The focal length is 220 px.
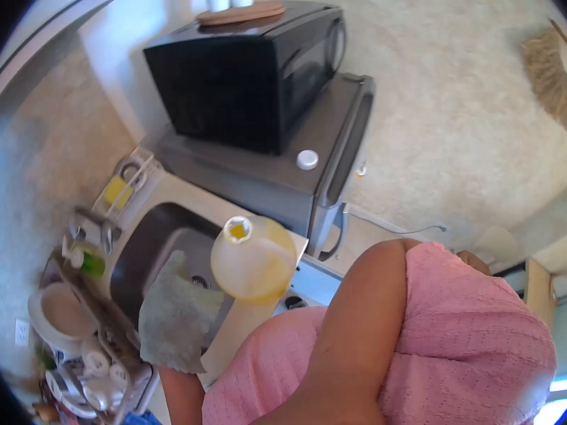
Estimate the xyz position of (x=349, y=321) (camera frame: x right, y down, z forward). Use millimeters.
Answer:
(50, 85, 148)

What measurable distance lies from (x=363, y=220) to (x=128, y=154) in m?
1.418

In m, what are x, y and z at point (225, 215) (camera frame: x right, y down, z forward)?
(-0.157, 0.008, 0.573)

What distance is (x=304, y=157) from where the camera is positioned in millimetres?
420

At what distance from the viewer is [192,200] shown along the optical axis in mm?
572

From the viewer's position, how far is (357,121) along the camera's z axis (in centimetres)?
52.0

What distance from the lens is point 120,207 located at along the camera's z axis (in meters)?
0.502

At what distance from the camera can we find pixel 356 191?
1376 mm

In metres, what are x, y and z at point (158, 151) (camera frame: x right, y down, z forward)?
(-0.361, -0.174, 0.538)

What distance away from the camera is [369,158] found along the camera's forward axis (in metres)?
1.063

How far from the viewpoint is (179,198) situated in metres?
0.575

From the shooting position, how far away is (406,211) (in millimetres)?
1226

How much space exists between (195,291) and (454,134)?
1.020 metres

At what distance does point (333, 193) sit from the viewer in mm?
425
